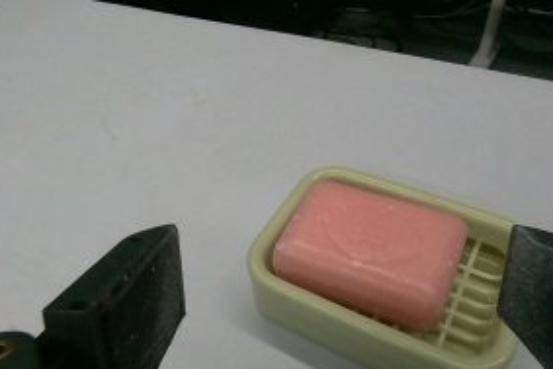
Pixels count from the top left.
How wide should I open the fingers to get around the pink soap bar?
2.9 inches.

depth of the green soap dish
6.5 inches.

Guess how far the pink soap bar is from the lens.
7.2 inches.

